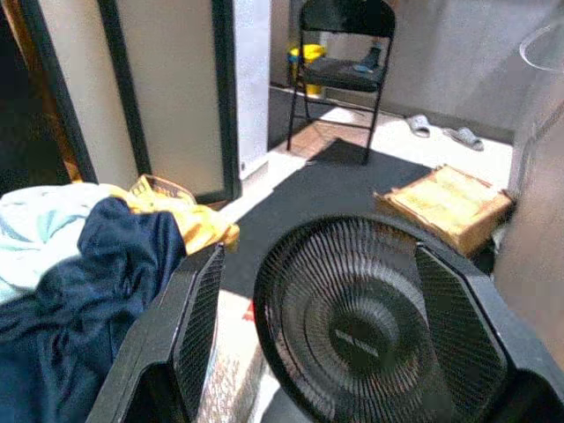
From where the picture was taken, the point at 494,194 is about one hundred twelve centimetres away.
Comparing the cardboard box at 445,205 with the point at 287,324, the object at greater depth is the cardboard box at 445,205.
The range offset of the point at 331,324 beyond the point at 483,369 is thirty-nine centimetres.
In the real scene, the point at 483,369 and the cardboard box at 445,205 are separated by one hundred twelve centimetres, point to point.
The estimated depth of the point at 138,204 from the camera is forty-six centimetres.
